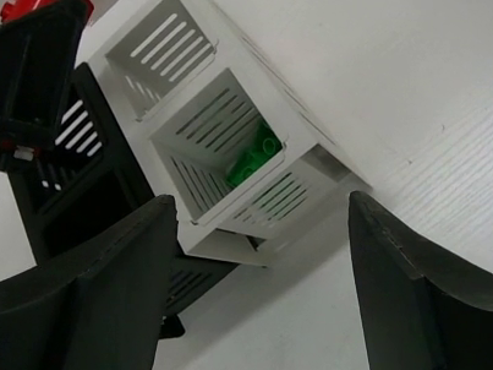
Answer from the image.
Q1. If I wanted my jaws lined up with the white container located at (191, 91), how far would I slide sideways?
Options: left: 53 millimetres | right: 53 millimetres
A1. left: 53 millimetres

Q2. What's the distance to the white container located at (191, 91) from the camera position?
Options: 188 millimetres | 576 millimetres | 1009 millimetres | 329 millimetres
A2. 329 millimetres

